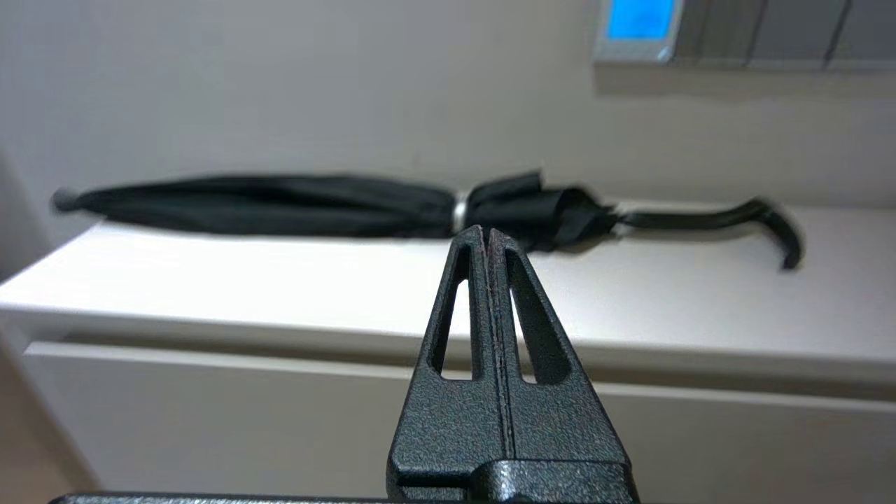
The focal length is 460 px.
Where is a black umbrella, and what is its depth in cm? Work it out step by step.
Pixel: (225, 205)
Edge pixels: (118, 186), (794, 229)
Size in the image = √((794 − 118)² + (229 − 186)²) = 677 px
True size ≈ 76.8 cm
Depth = focal length × true size ÷ size in the image = 460 × 76.8 ÷ 677 = 52.2 cm
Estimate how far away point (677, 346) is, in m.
0.37
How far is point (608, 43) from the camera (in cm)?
51.6
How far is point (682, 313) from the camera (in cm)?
40.3
